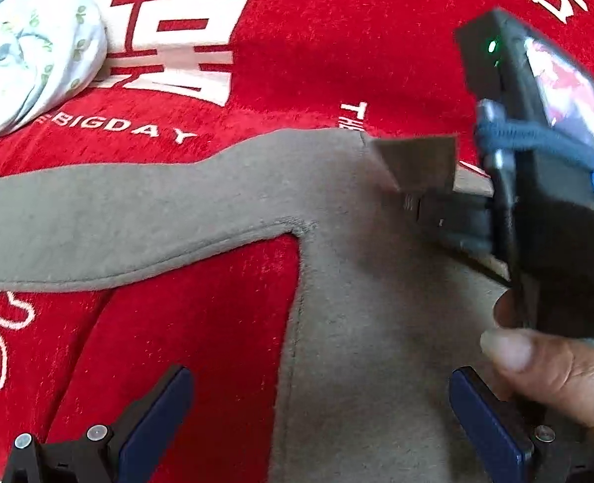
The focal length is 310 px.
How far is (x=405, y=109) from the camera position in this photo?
0.373 meters

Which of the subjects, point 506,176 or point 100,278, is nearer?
point 506,176

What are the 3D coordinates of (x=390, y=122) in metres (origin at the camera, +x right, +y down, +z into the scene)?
(0.127, -0.170, 0.394)

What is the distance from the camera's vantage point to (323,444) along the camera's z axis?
4.67 inches

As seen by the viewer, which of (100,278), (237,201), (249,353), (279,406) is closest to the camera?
(279,406)

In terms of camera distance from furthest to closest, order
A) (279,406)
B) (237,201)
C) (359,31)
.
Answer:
1. (359,31)
2. (237,201)
3. (279,406)

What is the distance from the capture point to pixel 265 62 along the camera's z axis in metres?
0.359

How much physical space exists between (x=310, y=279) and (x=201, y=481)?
0.400 feet

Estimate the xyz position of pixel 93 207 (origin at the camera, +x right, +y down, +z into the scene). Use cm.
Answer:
(-16.2, -3.2, 20.5)

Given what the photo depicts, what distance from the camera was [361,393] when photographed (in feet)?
0.446

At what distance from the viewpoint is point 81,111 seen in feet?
0.949

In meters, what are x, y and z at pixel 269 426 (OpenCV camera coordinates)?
(-0.014, 0.086, 0.125)

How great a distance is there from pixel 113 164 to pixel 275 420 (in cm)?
25.1

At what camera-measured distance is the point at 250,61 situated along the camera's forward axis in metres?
0.363

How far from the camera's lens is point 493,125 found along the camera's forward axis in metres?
0.077

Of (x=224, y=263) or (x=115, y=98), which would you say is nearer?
(x=224, y=263)

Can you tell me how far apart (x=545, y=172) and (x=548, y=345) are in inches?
1.80

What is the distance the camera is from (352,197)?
231mm

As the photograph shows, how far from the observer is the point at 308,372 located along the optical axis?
140mm

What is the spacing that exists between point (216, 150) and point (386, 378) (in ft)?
0.882

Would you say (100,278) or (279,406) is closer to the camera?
(279,406)

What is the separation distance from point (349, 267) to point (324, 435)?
0.316 feet

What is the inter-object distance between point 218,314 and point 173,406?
7.9 centimetres
